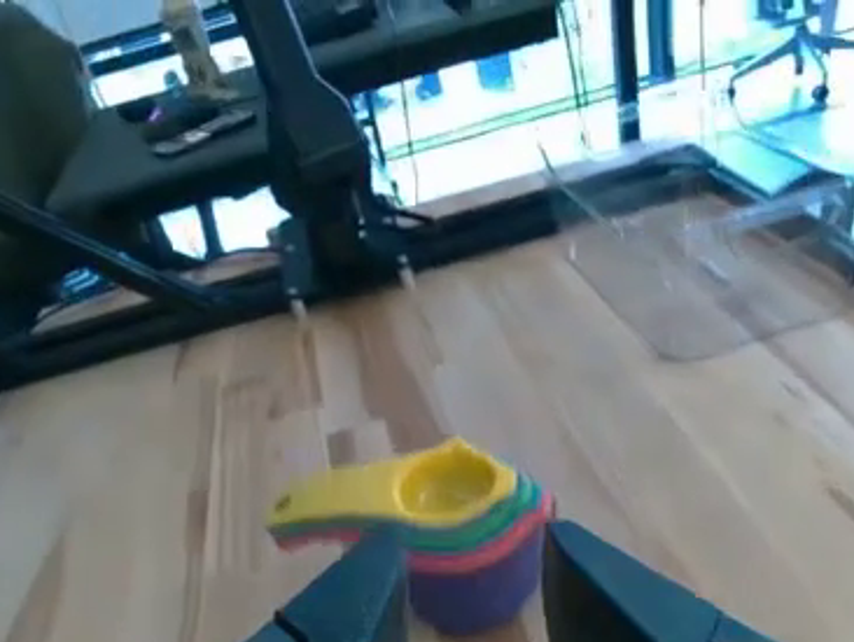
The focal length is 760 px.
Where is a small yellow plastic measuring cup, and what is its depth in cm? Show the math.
Pixel: (430, 489)
Opposite edges: (272, 528), (509, 468)
Size in the image = sqrt((509 - 272)^2 + (528 - 468)^2) = 244 px
True size: about 12.6 cm
Depth = focal length * true size / size in the image = 760 * 12.6 / 244 = 39.2 cm
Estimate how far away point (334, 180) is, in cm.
67.8
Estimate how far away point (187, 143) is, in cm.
106.7
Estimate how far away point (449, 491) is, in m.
0.385
